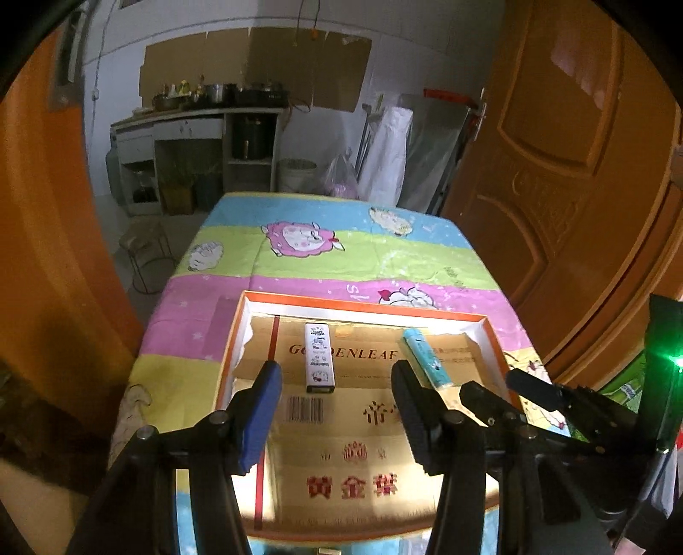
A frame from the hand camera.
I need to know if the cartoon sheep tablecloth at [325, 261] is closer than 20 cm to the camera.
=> no
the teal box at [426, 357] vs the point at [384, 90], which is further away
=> the point at [384, 90]
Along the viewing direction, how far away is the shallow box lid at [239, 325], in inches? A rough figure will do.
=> 10 in
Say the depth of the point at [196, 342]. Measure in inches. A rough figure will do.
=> 10 in
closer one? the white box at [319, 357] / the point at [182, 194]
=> the white box at [319, 357]
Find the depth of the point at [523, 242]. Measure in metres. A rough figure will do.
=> 0.62 m
